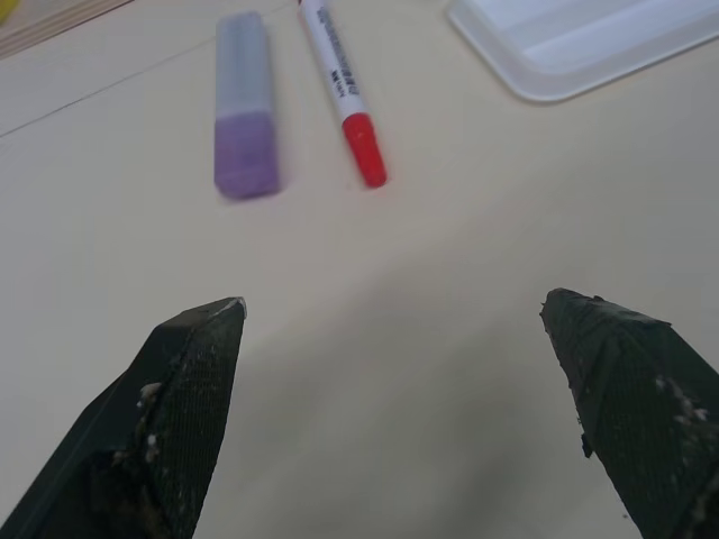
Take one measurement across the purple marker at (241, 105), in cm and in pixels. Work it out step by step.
Physical size ≈ 2.6 cm
Opposite edges: (216, 108), (273, 103)
Size in the image = √((273 - 216)² + (108 - 103)²) = 57 px
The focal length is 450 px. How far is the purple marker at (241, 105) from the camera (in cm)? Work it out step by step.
Depth = focal length · physical size / size in the image = 450 · 2.6 / 57 = 20.5 cm
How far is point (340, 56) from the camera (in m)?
0.212
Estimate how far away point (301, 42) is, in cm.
23.6
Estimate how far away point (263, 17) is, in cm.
25.3
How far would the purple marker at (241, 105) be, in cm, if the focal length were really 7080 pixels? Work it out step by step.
Depth = focal length · physical size / size in the image = 7080 · 2.6 / 57 = 322.9 cm
